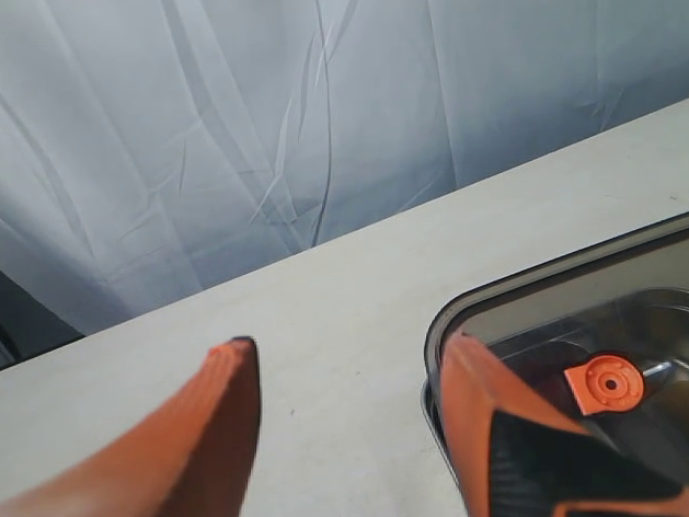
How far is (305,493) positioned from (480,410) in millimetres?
344

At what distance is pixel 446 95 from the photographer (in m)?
0.73

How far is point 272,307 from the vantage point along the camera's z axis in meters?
0.59

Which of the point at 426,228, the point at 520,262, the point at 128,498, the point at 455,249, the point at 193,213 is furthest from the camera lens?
the point at 193,213

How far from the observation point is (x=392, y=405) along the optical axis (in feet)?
1.47

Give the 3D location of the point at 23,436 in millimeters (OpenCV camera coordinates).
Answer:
(-297, 164, 514)

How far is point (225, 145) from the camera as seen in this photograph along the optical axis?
67.3 centimetres

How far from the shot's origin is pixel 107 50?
1.885ft

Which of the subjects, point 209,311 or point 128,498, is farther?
point 209,311

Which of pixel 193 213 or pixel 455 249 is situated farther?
pixel 193 213

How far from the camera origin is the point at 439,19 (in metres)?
0.68

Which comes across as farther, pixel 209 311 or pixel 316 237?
pixel 316 237

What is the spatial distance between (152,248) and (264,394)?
307mm

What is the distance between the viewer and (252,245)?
0.75 metres

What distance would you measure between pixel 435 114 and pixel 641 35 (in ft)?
1.10

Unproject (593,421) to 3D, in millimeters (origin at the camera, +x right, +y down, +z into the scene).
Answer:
(170, 111, 379)

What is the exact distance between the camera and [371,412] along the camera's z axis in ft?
1.47

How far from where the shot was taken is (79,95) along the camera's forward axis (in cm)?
58.7

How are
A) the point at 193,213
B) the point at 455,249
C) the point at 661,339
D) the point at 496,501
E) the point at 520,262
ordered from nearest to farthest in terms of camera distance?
1. the point at 496,501
2. the point at 661,339
3. the point at 520,262
4. the point at 455,249
5. the point at 193,213

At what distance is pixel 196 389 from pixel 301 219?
673 mm

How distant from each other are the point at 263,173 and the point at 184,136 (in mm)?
110

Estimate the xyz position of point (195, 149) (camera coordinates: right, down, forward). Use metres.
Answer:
(-0.184, -0.135, 0.663)

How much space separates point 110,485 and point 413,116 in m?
0.72
